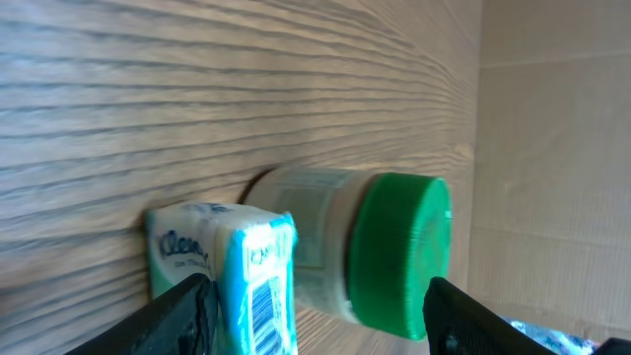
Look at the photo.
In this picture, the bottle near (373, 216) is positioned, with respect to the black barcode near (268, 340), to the right.
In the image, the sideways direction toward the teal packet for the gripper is left.
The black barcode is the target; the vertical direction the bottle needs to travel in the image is down.
